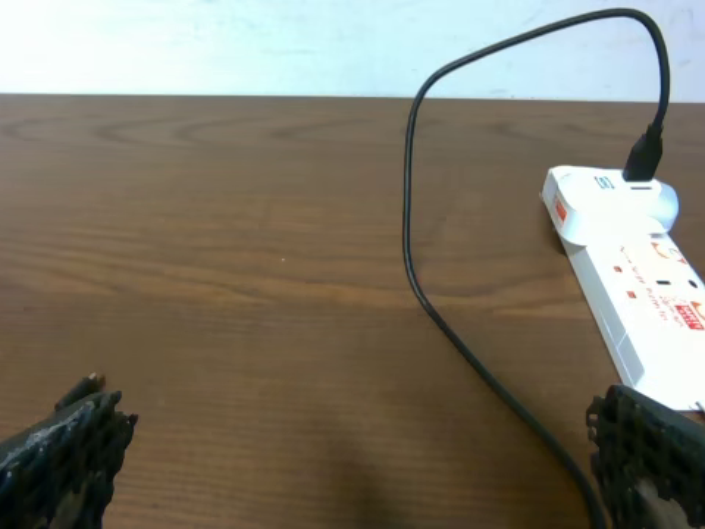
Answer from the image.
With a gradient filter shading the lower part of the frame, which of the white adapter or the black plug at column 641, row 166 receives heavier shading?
the white adapter
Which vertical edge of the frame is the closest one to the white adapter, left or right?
right
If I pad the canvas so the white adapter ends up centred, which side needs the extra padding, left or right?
right
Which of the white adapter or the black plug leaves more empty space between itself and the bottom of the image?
the black plug
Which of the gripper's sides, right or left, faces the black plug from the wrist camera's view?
right
